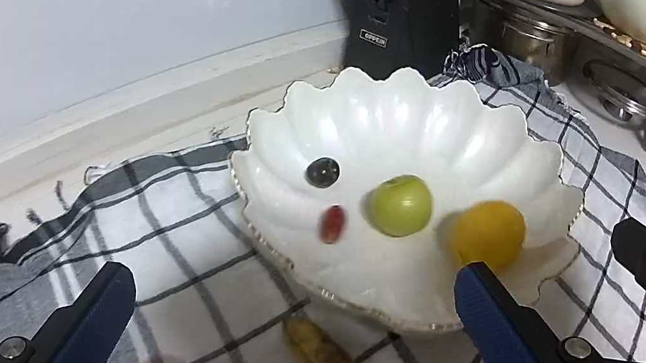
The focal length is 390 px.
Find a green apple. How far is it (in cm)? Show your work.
Position in the image: (400, 205)
Edges: (369, 217), (431, 196)
Span in the image = sqrt((431 - 369)^2 + (217 - 196)^2) = 65 px
Real span ≈ 5.3 cm
Distance = focal length * real span / span in the image = 390 * 5.3 / 65 = 31.8 cm
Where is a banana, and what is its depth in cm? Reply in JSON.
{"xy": [322, 358], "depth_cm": 21.6}
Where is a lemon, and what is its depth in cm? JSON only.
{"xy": [489, 234], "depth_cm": 25.6}
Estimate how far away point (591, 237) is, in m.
0.302
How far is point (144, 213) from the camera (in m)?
0.340
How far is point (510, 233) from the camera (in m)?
0.256
